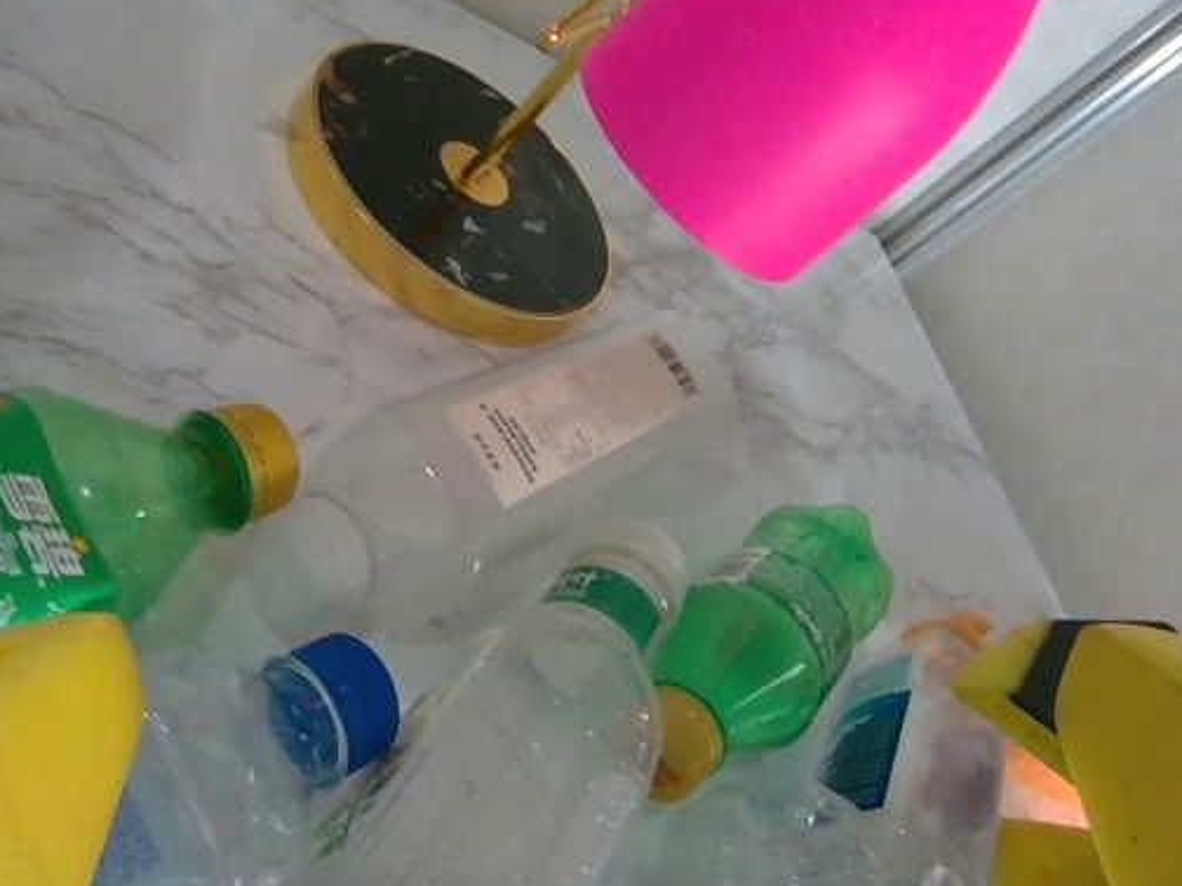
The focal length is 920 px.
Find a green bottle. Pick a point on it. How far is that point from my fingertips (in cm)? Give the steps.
Where the fingertips would meet: pixel (598, 668), depth ≈ 9.5 cm
Green bottle: pixel (767, 633), depth ≈ 29.9 cm
Ahead = object depth - fingertip depth = 29.9 - 9.5 = 20.4 cm
Right of the fingertips ≈ 5.7 cm
Down from the fingertips ≈ 5.2 cm
Distance = sqrt(ahead^2 + right^2 + down^2) = sqrt(20.4^2 + 5.7^2 + 5.2^2) = 21.8 cm
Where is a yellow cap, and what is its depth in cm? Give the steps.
Position in the image: (694, 750)
Edge pixels: (686, 795), (693, 696)
Size in the image = sqrt((693 - 686)^2 + (795 - 696)^2) = 99 px
Real size ≈ 2.9 cm
Depth = focal length * real size / size in the image = 920 * 2.9 / 99 = 26.9 cm
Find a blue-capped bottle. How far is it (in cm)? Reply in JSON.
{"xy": [207, 842], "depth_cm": 16.5}
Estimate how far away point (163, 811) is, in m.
0.161
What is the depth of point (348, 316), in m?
0.334
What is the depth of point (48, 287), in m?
0.262
